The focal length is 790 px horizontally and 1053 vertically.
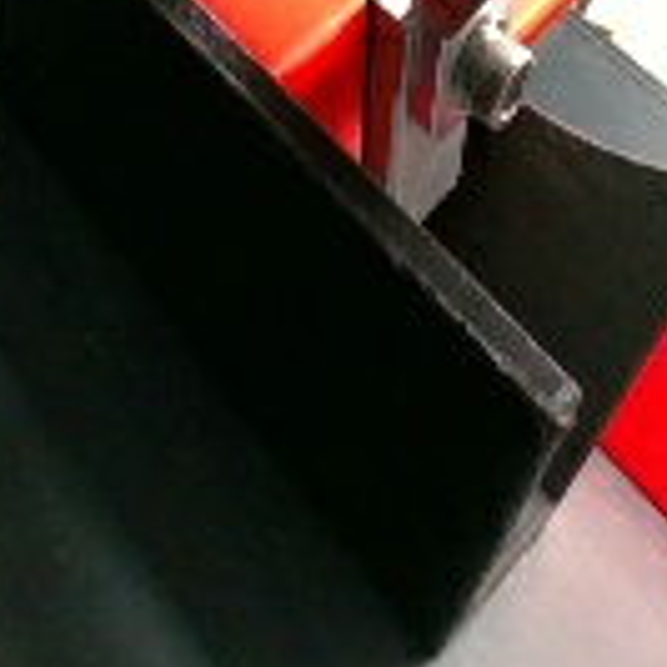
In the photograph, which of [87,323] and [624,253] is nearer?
[87,323]

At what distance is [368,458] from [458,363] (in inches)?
0.91

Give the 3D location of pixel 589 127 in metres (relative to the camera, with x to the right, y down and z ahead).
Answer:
(0.194, -0.117, 0.592)

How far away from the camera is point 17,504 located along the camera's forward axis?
0.260 ft

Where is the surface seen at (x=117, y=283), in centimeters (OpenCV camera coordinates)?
(-3.6, -0.6, 12.8)

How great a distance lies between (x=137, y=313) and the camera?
0.413 ft

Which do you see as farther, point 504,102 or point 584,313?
point 584,313

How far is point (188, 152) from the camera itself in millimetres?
106

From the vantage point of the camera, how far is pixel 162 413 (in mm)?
110

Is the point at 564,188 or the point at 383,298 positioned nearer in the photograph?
the point at 383,298

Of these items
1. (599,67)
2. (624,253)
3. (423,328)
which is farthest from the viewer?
(599,67)

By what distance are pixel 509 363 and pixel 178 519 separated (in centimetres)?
4.2

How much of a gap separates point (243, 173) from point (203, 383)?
0.112ft

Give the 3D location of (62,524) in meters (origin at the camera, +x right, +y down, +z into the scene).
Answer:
(-0.028, 0.015, 0.081)

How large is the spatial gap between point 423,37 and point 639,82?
1.765ft

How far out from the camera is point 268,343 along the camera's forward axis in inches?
4.32

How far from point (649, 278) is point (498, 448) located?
9.7 centimetres

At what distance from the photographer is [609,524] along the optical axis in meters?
0.23

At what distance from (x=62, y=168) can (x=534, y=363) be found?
0.09 meters

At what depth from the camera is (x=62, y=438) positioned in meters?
0.09

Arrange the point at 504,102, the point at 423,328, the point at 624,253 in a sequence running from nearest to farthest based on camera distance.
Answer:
the point at 423,328, the point at 504,102, the point at 624,253

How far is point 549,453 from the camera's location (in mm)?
81

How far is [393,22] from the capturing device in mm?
112
